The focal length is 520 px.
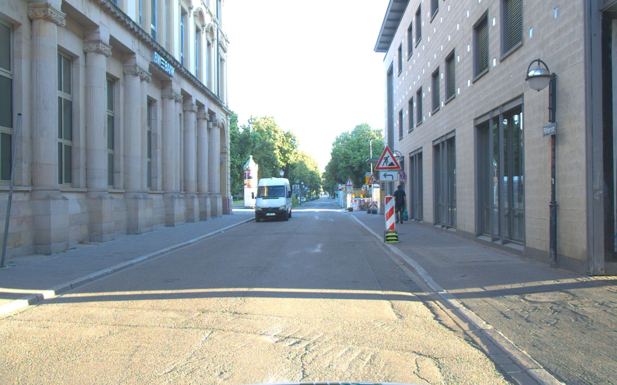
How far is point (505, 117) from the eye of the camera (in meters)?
13.4

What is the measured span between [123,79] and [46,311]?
13.3 m

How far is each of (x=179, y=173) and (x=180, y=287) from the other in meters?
16.3

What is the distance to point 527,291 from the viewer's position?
7900mm

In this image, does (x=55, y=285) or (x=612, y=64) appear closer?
(x=612, y=64)

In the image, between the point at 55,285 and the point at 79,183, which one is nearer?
the point at 55,285

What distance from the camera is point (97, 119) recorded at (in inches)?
630

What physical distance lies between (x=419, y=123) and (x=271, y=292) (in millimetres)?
17179

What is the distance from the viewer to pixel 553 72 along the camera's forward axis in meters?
9.95

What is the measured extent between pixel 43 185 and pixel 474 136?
38.7 ft

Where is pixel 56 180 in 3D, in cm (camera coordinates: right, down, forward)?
(-656, -23, 1323)

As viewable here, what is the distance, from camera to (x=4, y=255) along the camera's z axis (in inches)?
418

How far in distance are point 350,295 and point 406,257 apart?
14.7 feet

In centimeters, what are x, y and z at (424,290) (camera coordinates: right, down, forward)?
(185, 161, 867)

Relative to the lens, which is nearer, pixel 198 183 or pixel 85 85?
pixel 85 85

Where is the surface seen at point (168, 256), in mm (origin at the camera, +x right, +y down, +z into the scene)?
(-3905, 1713, 13973)

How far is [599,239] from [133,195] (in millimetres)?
15399

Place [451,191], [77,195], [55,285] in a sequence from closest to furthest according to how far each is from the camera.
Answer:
[55,285] < [77,195] < [451,191]

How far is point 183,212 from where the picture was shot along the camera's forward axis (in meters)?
24.6

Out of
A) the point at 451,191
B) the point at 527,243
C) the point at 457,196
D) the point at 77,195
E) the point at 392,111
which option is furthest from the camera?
the point at 392,111

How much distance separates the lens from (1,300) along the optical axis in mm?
7896

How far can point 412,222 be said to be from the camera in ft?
82.9

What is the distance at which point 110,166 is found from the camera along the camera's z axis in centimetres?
1858
